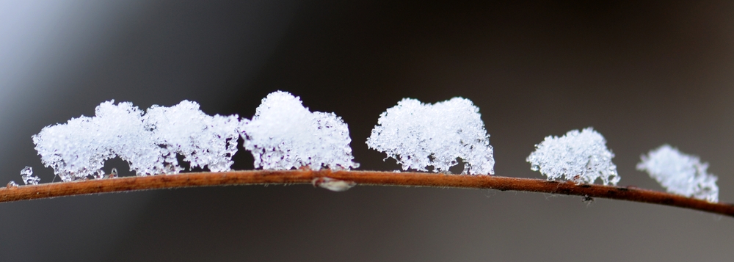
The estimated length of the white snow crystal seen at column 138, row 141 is 2.2 centimeters.
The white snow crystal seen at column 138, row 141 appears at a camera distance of 5.8 centimeters.
